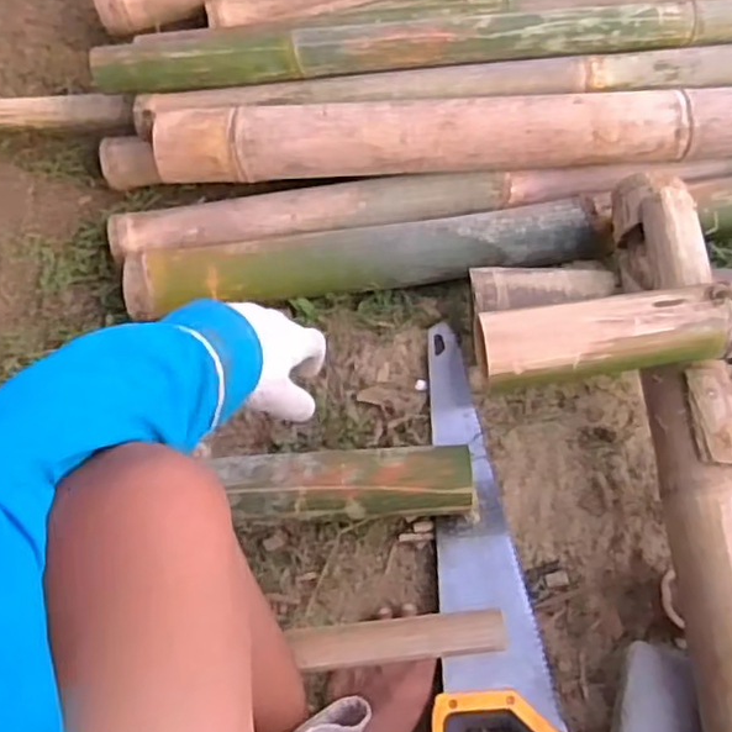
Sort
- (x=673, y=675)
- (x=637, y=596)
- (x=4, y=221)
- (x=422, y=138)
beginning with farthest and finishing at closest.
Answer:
(x=4, y=221), (x=422, y=138), (x=637, y=596), (x=673, y=675)

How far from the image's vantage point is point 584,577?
2.687 ft

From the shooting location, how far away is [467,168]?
97.8 cm

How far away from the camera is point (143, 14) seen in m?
1.229

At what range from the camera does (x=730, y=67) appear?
3.111 feet

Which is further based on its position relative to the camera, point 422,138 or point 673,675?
point 422,138

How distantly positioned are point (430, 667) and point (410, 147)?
596 millimetres

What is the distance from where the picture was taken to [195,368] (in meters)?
0.532

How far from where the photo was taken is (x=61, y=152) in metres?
1.207

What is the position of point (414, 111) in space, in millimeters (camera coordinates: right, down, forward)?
(64, -317, 946)

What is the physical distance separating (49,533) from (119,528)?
0.030 metres

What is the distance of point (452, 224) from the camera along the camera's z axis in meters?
0.971

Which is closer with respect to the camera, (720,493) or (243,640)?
(243,640)

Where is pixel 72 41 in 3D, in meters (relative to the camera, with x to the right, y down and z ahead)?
(-0.487, -0.553, 1.364)

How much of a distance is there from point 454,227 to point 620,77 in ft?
1.001

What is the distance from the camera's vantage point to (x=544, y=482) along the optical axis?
0.868m

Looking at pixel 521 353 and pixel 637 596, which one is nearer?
pixel 521 353

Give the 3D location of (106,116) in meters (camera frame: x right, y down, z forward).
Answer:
(-0.361, -0.358, 1.147)

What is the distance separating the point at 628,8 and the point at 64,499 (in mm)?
903

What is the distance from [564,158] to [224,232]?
0.449m

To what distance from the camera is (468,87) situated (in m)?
0.993

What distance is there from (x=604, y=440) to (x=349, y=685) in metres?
0.374

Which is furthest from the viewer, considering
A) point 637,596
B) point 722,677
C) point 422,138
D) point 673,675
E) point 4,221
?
point 4,221
